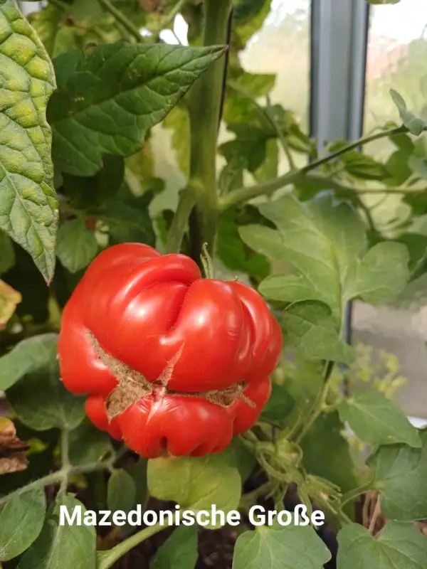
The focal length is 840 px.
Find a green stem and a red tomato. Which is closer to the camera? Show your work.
Green stem: pixel (297, 174), depth ~ 50.1 cm
Red tomato: pixel (167, 352), depth ~ 38.5 cm
Compare the depths: 38.5 < 50.1
Closer: red tomato
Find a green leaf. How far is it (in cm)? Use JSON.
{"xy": [117, 99], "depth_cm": 42.5}
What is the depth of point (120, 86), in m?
0.421
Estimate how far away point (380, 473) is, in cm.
47.4
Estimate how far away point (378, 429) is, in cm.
46.4
